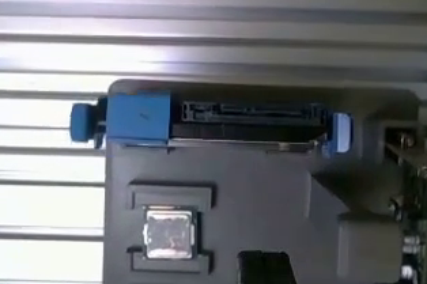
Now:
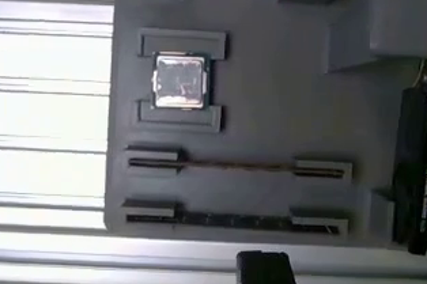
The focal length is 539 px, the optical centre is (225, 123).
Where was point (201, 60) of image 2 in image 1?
[189, 214]
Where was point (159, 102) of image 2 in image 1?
[150, 254]
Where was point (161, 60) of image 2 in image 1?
[150, 215]
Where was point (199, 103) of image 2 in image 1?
[188, 254]
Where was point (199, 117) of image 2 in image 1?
[188, 266]
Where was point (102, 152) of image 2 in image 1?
out of view
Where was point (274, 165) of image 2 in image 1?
out of view
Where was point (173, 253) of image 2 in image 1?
out of view
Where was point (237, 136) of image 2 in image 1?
[224, 279]
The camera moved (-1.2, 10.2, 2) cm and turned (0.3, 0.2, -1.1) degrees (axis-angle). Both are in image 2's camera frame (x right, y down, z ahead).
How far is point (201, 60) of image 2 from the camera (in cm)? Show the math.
Same point in image 1: (189, 214)
Lens distortion: small
With the camera's turn undone = (189, 214) rotated by (-0.3, -0.2, 1.1) degrees = (185, 216)
Parallax in y = 216 - 60 = 156 px
Pixels from centre = 216 - 123 = 93 px
Depth = (focal length × move down - pixels from centre × move ahead) / parallax = (539 × 10.2 - 93 × 2) / 156 = (5497.8 - 186) / 156 = 5311.8 / 156 = 34.1 cm
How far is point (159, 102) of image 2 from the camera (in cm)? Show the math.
Same point in image 1: (150, 254)
Lens distortion: small
With the camera's turn undone = (150, 254) rotated by (-0.3, -0.2, 1.1) degrees = (145, 256)
Parallax in y = 256 - 102 = 154 px
Pixels from centre = 256 - 123 = 133 px
Depth = (focal length × move down - pixels from centre × move ahead) / parallax = (539 × 10.2 - 133 × 2) / 154 = (5497.8 - 266) / 154 = 5231.8 / 154 = 34.0 cm
